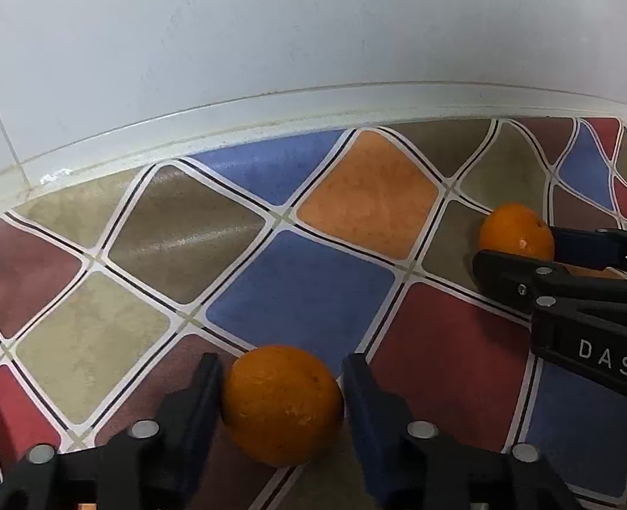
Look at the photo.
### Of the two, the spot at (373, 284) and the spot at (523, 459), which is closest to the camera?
The spot at (523, 459).

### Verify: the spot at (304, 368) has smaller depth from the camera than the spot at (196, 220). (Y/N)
Y.

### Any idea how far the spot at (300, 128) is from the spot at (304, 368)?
About 135 millimeters.

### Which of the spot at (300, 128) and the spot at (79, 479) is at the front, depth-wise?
The spot at (79, 479).

